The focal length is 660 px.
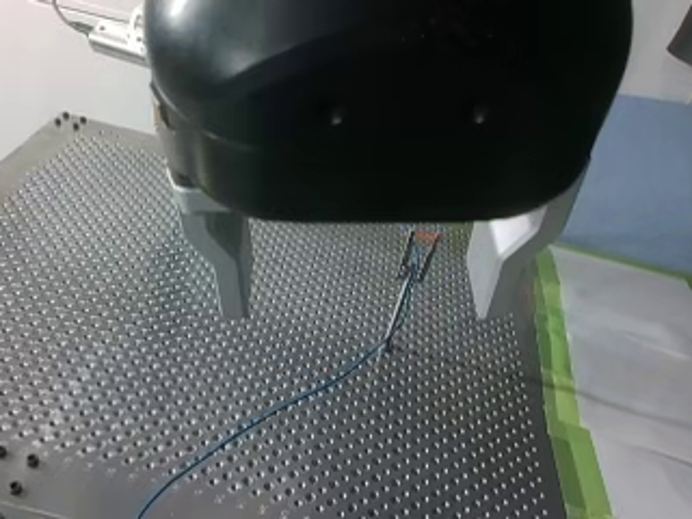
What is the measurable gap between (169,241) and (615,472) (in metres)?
0.615

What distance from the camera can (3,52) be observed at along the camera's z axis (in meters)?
1.534

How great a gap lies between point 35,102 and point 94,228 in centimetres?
91.2

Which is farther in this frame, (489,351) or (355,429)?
(489,351)

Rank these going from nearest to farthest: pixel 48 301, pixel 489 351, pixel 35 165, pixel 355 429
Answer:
pixel 355 429, pixel 48 301, pixel 489 351, pixel 35 165

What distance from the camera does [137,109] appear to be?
1.596 meters

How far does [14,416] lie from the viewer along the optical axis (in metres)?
0.602

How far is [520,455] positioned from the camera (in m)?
0.717

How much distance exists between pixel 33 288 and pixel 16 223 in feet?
0.451

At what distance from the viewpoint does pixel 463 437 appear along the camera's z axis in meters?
0.717

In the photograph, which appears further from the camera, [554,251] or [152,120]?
[152,120]

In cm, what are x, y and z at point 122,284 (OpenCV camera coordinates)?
(-27.4, 3.0, 79.1)

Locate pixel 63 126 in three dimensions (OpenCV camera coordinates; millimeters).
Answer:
(-468, -221, 1078)

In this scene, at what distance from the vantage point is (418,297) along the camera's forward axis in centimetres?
91.7

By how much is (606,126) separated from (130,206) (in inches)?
40.30

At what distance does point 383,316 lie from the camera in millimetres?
861

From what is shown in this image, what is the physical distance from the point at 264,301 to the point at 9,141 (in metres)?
1.186

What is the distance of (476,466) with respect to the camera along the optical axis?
0.690 meters

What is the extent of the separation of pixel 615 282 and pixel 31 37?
1.354m

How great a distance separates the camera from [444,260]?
1014 mm

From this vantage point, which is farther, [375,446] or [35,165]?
[35,165]

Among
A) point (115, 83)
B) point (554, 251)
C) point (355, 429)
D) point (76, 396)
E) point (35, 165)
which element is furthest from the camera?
point (115, 83)

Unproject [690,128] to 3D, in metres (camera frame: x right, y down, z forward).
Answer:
(0.730, -0.277, 1.448)
